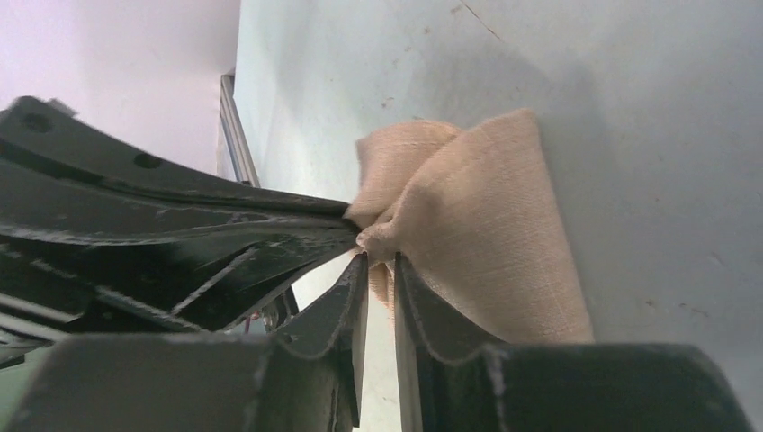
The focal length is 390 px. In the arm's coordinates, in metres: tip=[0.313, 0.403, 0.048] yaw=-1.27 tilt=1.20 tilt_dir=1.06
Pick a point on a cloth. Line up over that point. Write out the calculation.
Cloth: at (453, 204)
Going straight down, the gripper lands at: (453, 249)
Offset right in the picture ≈ 0.027 m
Offset up in the picture ≈ 0.023 m
Picture right, in the arm's axes = (cos(yaw), sin(yaw)) = (cos(-1.27), sin(-1.27)) = (0.296, -0.955)
Picture up, in the arm's axes = (-sin(yaw), cos(yaw)) = (0.955, 0.296)
Move = offset right × picture right + offset up × picture up = 0.027 × (0.296, -0.955) + 0.023 × (0.955, 0.296) = (0.030, -0.019) m
Goal = tip + move = (0.313, 0.403) + (0.030, -0.019) = (0.343, 0.384) m
Length of the move = √(0.030² + (-0.019)²) = 0.036 m
Lined up before moving (within 0.02 m)? 0.036 ≥ 0.02, so no
